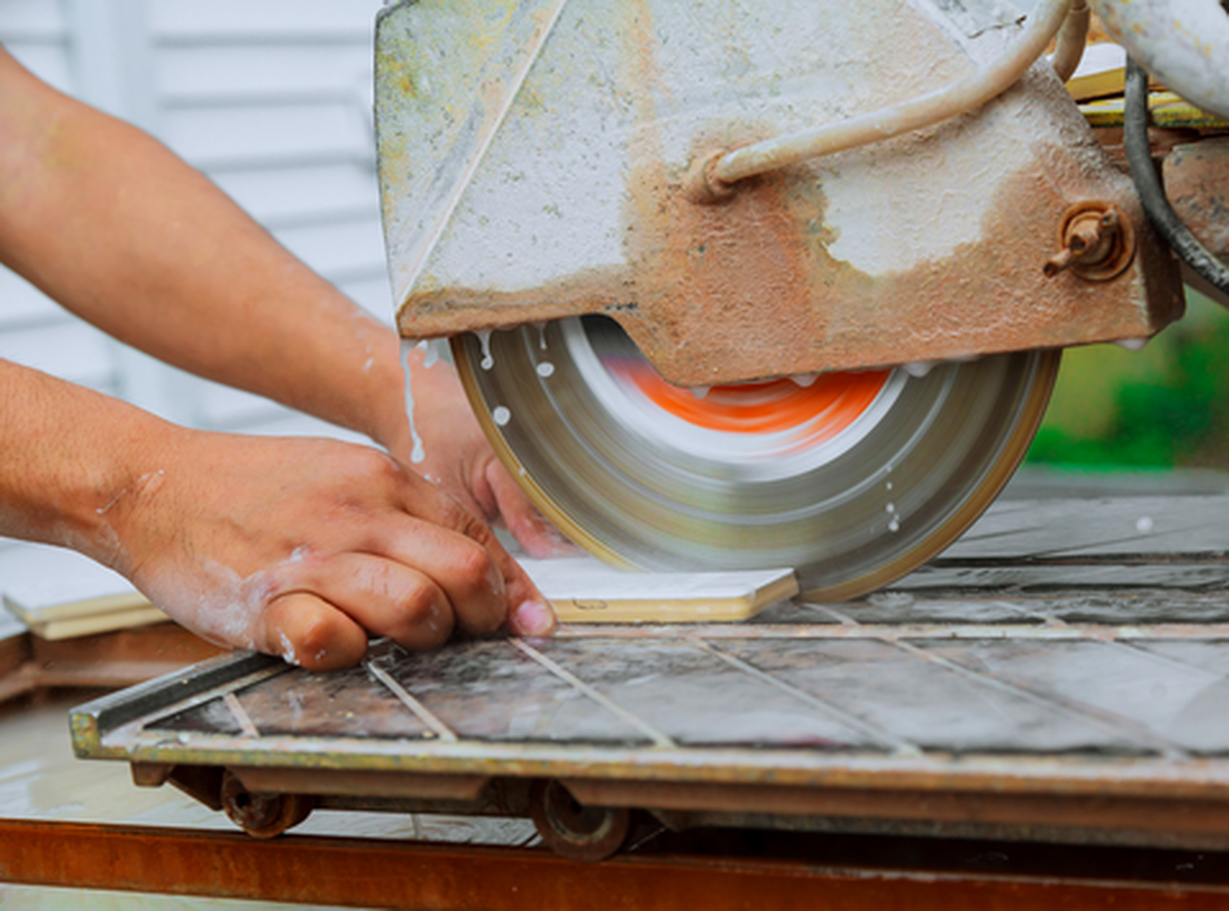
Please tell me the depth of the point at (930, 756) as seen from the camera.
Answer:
I'd say 0.535 m.
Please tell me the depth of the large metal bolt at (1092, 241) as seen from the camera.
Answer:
I'd say 0.651 m.
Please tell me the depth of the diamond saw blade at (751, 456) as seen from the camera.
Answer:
I'd say 0.768 m.
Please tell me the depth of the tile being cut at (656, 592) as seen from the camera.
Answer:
I'd say 0.727 m.
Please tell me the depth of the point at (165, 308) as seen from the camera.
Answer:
I'd say 0.946 m.
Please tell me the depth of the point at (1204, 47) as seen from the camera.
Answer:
I'd say 0.596 m.
